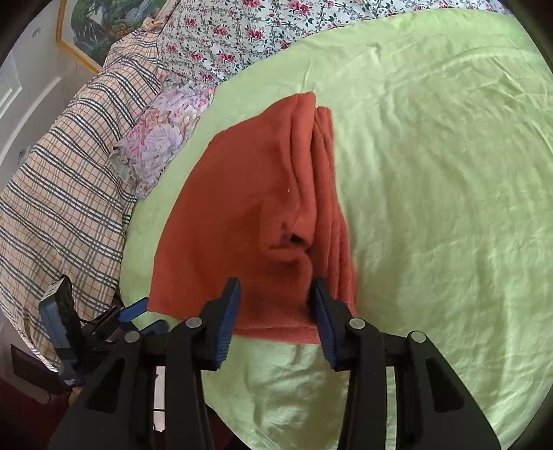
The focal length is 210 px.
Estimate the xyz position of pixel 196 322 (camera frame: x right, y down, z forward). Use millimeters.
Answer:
(-31, 38, 76)

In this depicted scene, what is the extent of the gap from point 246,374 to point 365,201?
187 mm

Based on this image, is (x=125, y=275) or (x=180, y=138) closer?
(x=125, y=275)

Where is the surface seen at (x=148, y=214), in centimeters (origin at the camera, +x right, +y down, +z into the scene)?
(-34.8, -3.8, 51.5)

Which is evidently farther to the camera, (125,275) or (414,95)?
(125,275)

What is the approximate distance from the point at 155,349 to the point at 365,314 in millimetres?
125

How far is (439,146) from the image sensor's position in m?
0.135

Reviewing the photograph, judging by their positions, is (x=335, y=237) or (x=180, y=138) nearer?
(x=335, y=237)

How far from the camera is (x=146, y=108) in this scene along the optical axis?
23.32 inches

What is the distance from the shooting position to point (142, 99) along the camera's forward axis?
57.3 centimetres

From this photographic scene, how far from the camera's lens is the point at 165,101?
58.4 centimetres

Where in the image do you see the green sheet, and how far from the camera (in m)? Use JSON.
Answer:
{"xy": [431, 172], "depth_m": 0.133}

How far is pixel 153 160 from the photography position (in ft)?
1.968

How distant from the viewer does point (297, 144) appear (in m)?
0.179

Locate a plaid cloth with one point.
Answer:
(62, 193)

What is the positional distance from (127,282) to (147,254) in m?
0.116

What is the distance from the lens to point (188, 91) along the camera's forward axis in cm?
61.8

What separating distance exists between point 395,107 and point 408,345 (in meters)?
0.259

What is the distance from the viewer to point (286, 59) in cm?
39.1
